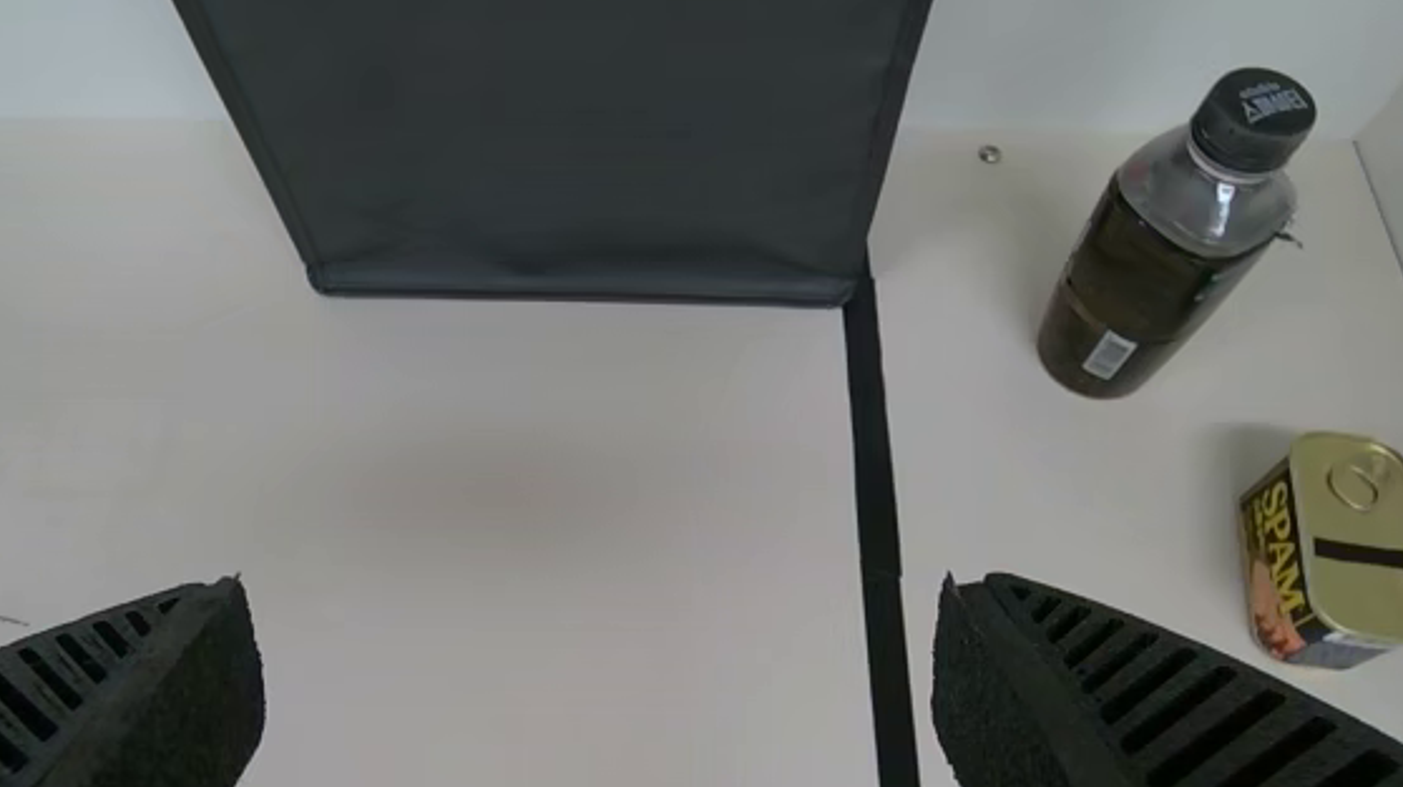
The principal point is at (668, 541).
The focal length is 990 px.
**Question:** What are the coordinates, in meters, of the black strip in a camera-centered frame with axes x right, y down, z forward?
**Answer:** (0.102, 0.059, 0.454)

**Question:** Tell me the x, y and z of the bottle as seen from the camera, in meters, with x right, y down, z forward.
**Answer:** (0.215, -0.130, 0.421)

